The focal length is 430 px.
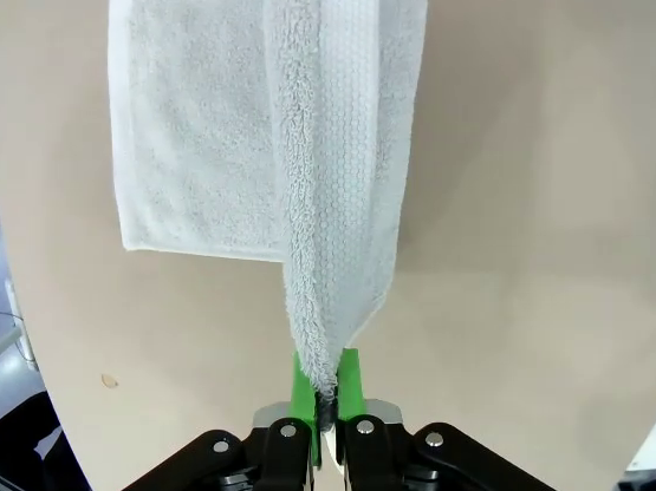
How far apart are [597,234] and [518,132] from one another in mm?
84

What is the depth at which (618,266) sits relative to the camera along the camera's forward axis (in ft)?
0.774

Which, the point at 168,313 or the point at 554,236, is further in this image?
the point at 168,313

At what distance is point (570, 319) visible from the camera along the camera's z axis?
10.04 inches

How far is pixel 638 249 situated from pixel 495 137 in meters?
0.126

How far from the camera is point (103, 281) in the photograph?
12.00 inches

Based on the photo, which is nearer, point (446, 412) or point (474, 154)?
point (474, 154)

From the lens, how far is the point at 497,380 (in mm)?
281

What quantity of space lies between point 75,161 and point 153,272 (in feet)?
0.334

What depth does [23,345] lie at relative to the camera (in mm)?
1613

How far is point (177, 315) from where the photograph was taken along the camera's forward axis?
0.996ft

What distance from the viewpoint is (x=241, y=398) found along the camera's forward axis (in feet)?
1.061

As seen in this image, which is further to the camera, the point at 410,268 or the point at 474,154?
the point at 410,268

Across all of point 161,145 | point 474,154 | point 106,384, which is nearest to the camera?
point 474,154

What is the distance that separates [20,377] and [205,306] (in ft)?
7.221

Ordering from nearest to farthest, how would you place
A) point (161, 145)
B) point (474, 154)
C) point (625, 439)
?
1. point (474, 154)
2. point (161, 145)
3. point (625, 439)

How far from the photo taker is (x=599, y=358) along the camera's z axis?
26.2cm

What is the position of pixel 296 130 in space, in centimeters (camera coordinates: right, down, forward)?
(-0.9, -3.3, 11.9)

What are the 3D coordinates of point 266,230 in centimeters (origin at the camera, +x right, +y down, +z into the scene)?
(-3.8, -0.9, 26.7)

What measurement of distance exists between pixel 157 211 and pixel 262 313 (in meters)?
0.100

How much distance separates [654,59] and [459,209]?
0.527ft

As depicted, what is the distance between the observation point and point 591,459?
297mm

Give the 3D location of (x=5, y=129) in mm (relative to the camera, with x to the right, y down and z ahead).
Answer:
(-263, -98, 272)
